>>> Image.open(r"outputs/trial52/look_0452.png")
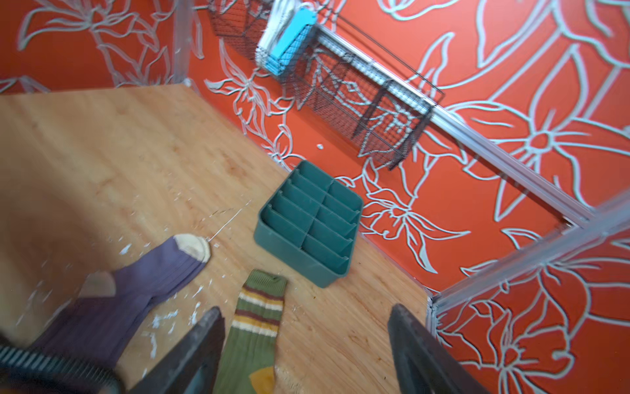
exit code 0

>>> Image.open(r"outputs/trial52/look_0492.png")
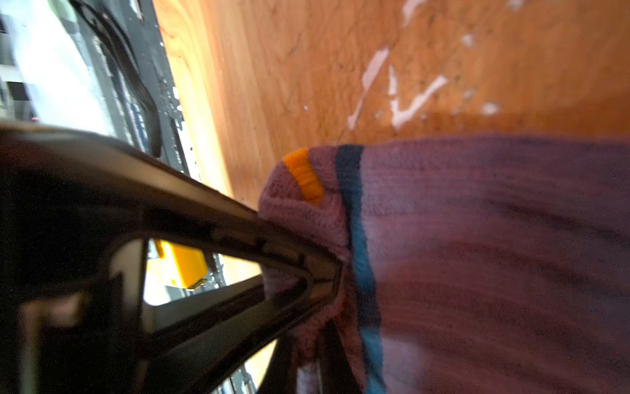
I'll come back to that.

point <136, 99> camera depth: 16 centimeters
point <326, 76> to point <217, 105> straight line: 6 centimeters
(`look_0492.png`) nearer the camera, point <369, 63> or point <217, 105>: point <369, 63>
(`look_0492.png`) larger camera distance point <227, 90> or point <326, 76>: point <227, 90>
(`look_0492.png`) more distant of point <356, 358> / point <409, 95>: point <356, 358>
